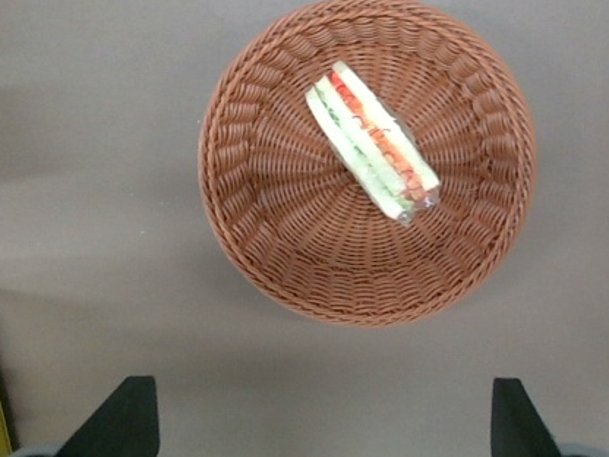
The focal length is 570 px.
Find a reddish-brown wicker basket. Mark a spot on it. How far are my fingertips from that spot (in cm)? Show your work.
Where the fingertips would meet: pixel (329, 385), depth ≈ 16.3 cm
Reddish-brown wicker basket: pixel (290, 217), depth ≈ 54.9 cm
Forward = object depth - fingertip depth = 54.9 - 16.3 = 38.6 cm
Right of the fingertips ≈ -6.6 cm
Down from the fingertips ≈ -3.9 cm
Total distance = sqrt(forward^2 + right^2 + down^2) = sqrt(38.6^2 + (-6.6)^2 + (-3.9)^2) = 39.4 cm
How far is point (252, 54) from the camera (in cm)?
46.7
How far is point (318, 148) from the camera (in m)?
0.528
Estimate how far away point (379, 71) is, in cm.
51.2
